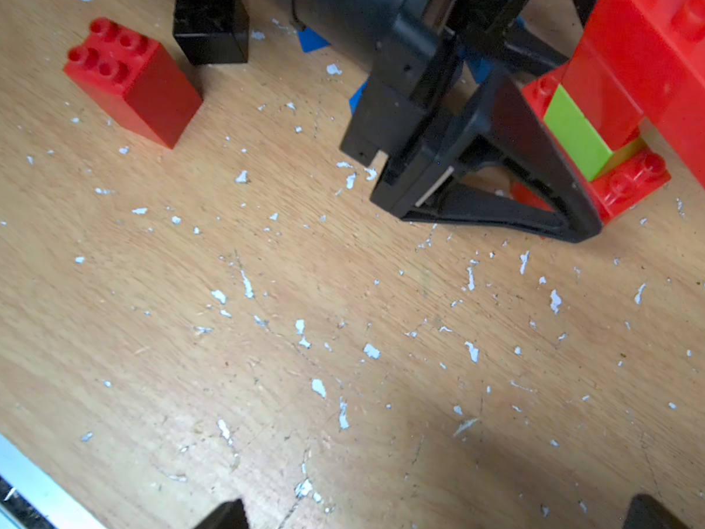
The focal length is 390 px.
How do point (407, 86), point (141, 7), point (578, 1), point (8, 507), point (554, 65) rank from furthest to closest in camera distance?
point (141, 7) → point (8, 507) → point (554, 65) → point (578, 1) → point (407, 86)

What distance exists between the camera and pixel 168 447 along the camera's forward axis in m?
0.194

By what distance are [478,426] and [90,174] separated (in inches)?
9.29

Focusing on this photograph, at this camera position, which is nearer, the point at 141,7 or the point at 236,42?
the point at 236,42

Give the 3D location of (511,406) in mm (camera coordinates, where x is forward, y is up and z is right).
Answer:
(175, -64, 77)

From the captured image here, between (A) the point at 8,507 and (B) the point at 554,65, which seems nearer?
(B) the point at 554,65

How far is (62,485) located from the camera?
197 millimetres

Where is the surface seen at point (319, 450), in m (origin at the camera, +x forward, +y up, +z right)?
(0.183, -0.081, -0.014)

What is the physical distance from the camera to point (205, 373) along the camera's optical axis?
0.661ft

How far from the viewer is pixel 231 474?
0.186 m

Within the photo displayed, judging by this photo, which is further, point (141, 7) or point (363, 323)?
point (141, 7)

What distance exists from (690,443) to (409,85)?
197mm

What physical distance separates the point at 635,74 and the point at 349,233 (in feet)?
0.457

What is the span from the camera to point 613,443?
0.163 metres

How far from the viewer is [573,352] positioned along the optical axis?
0.582 feet

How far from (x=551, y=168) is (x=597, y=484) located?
139mm

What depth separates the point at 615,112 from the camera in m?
0.120

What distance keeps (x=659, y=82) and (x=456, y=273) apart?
0.115 meters

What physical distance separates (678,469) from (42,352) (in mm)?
308

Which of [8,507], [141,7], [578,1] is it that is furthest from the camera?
[141,7]

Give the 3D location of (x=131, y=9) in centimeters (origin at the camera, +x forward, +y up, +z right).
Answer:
(27.2, 13.8, -12.5)

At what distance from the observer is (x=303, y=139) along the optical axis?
23.2 centimetres

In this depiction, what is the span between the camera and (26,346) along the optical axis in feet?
0.717
